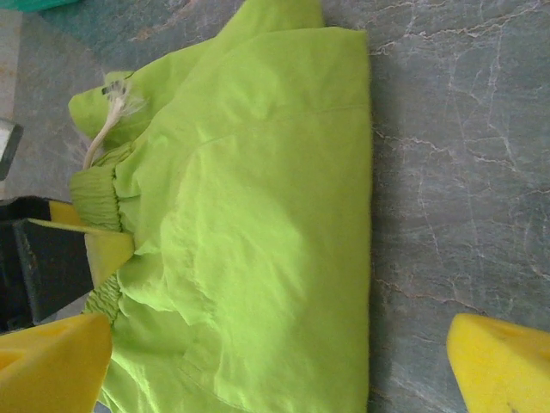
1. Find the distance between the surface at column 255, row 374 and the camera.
Somewhere near 6.4 in.
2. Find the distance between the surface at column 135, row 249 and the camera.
Somewhere near 9.7 in.
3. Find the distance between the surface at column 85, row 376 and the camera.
Somewhere near 3.3 in.
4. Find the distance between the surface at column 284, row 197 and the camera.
Somewhere near 5.8 in.
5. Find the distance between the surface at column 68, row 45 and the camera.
Somewhere near 16.2 in.
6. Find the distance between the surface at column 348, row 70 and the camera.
Somewhere near 5.9 in.
